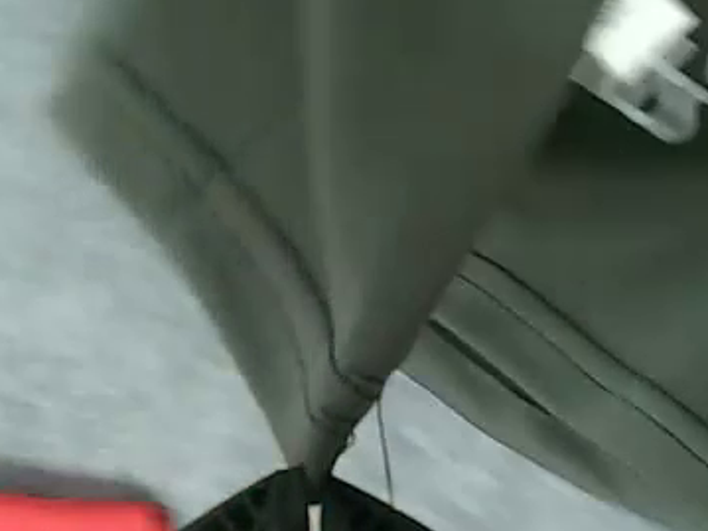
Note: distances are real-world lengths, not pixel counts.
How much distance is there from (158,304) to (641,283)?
11.1 cm

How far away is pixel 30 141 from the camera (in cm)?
21.3

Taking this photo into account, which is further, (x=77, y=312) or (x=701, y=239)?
(x=77, y=312)

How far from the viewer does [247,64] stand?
18.5cm

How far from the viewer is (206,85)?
7.40 inches

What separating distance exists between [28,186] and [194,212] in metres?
0.05

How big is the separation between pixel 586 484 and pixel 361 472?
0.05 m

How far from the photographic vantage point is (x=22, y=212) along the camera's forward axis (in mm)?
217

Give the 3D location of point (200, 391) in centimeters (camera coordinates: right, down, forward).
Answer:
(-3.8, 3.1, 21.7)

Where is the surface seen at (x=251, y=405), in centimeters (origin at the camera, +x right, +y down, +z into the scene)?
(-2.5, 3.4, 21.5)

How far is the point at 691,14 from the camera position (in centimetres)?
16.8

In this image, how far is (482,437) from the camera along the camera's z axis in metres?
0.20

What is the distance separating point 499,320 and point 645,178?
40 mm

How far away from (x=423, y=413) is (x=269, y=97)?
79 millimetres

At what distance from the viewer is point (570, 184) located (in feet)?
0.58

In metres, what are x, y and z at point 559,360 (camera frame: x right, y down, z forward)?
(0.043, 0.020, 0.184)

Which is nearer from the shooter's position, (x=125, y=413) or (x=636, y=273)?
(x=636, y=273)

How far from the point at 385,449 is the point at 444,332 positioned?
3.8cm

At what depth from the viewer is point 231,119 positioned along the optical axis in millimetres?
188

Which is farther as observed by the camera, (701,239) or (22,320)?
(22,320)

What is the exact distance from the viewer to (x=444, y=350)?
0.19 meters
